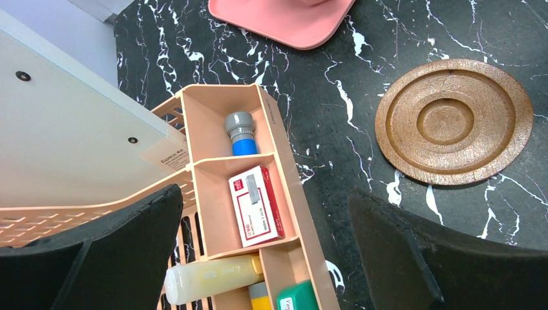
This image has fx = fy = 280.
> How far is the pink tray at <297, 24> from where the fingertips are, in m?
0.258
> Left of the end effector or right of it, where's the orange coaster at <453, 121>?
right
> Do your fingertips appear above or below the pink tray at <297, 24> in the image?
below
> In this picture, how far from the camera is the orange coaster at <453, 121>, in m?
0.228
